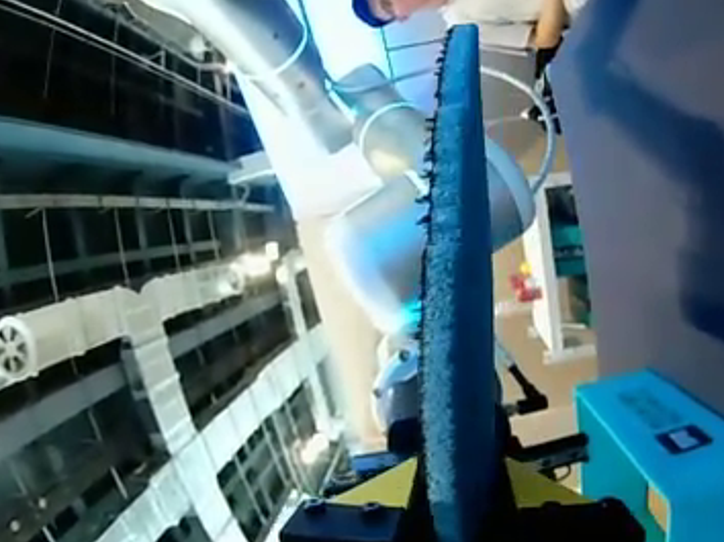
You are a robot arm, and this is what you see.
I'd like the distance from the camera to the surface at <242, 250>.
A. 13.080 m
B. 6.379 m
B.
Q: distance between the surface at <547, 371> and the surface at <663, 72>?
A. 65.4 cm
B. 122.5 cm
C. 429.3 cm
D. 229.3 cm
D.
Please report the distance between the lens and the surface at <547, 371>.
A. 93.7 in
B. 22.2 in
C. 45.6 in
A.
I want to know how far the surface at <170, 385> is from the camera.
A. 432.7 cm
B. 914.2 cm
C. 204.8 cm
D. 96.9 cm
A.
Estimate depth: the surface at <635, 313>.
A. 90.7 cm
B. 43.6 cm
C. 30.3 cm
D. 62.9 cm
D.
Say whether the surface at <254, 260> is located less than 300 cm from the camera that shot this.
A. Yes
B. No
B.
